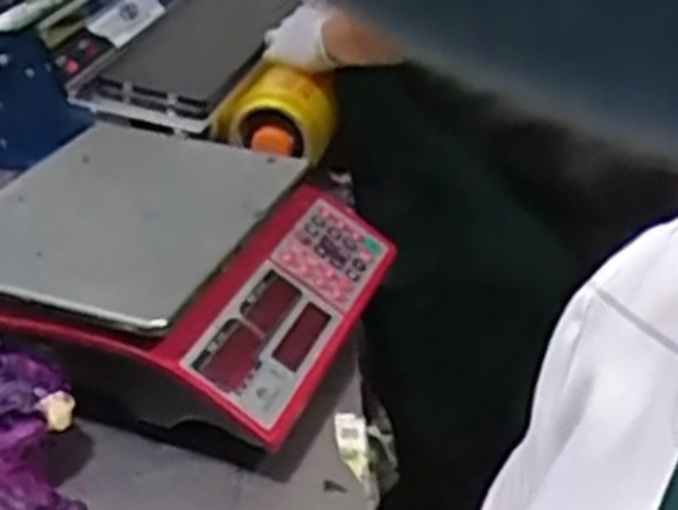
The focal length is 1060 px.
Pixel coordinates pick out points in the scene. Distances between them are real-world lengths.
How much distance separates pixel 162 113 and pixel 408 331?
1.111 feet

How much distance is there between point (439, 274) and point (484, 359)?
0.099 m

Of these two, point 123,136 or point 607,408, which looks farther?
point 123,136

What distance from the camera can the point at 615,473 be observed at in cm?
26.9

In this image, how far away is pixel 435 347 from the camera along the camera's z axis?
1.102m

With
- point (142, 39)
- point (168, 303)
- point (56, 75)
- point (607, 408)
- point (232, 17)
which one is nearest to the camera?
point (607, 408)

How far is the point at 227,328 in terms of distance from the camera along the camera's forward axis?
0.766 metres

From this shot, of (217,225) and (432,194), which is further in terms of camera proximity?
(432,194)

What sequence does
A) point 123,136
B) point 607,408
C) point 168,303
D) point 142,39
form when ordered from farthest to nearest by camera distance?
point 142,39
point 123,136
point 168,303
point 607,408

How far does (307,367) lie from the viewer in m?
0.788

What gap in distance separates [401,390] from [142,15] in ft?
1.748

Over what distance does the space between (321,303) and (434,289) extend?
0.263 m

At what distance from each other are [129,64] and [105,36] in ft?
0.153

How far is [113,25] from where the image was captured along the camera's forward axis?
1175 millimetres

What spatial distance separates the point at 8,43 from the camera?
39.84 inches

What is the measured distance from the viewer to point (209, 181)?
2.957 feet

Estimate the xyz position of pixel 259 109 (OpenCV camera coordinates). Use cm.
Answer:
(-8.2, -15.0, 109.8)

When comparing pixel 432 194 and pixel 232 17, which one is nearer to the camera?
pixel 432 194

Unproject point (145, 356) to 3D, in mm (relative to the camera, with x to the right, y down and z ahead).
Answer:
(-130, 68, 704)

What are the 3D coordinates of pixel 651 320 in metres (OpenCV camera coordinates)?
(0.081, 0.017, 0.280)

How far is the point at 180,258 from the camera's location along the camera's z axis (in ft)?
2.516

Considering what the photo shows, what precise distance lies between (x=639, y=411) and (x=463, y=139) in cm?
74.0

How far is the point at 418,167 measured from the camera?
3.388ft
